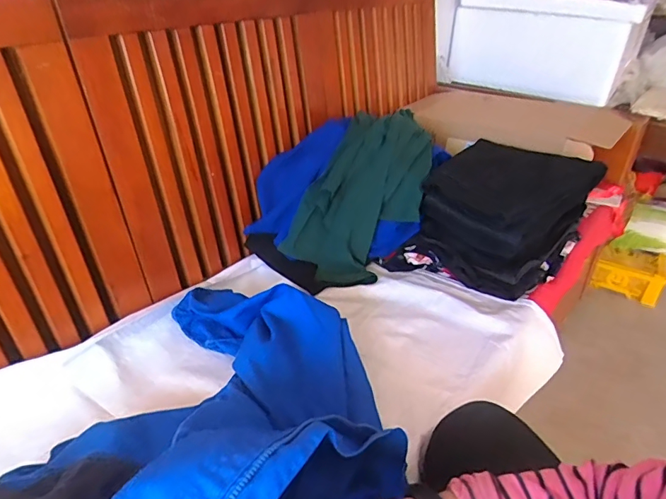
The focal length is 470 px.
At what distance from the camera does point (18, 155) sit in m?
0.574

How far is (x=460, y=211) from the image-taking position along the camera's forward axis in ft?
2.564

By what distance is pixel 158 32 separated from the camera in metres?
0.679

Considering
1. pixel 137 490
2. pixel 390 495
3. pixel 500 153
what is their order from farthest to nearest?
pixel 500 153 → pixel 390 495 → pixel 137 490

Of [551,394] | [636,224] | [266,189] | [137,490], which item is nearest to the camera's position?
[137,490]

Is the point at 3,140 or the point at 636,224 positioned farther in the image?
the point at 636,224

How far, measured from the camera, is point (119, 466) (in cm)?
45.6

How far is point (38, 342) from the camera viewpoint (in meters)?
0.636

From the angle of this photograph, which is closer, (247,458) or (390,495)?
(247,458)

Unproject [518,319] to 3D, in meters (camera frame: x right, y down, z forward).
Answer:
(0.291, 0.109, 0.732)

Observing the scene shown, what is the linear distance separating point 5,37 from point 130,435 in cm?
47.4

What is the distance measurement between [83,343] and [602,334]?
119.5cm

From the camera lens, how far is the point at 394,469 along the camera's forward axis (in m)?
0.477

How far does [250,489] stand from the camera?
336 mm

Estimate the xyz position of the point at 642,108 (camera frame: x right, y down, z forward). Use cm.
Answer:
(87.7, -40.0, 132.2)

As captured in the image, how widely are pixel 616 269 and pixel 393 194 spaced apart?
3.091 feet

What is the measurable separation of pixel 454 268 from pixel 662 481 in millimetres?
534

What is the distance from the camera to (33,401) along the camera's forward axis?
0.616m

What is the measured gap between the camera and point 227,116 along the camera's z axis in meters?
0.803

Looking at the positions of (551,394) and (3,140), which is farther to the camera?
(551,394)

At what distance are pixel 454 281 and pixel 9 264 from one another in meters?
0.669

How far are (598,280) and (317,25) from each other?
1130 millimetres

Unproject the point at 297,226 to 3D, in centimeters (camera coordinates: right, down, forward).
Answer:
(-6.3, -4.0, 81.8)
